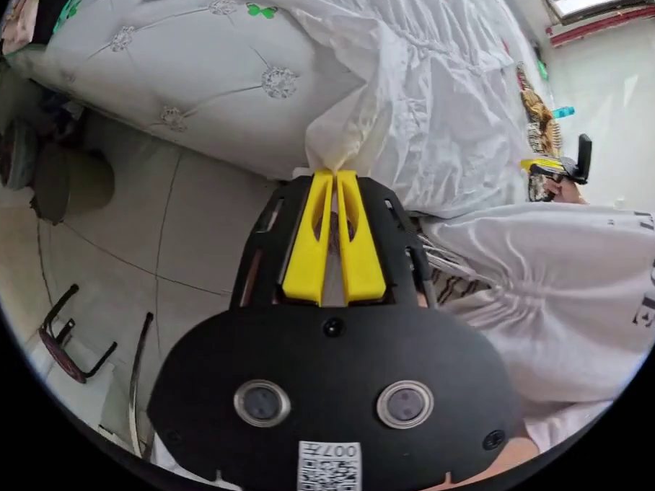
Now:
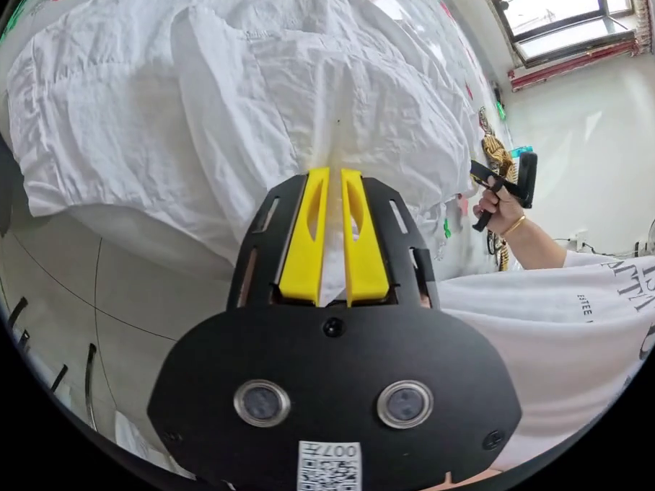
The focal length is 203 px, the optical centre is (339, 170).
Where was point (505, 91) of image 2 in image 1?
[545, 50]
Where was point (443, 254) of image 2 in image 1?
[486, 181]
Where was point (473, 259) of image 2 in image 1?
[514, 199]
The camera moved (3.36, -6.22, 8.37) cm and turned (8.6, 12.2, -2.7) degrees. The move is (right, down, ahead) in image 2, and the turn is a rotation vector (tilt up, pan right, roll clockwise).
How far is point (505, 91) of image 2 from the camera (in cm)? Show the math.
Match in image 1: (545, 50)
Lens distortion: too large to triangulate
Depth by eye ≈ 195.6 cm
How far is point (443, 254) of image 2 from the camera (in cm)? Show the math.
Match in image 1: (486, 181)
Lens distortion: too large to triangulate
Depth by eye ≈ 33.7 cm
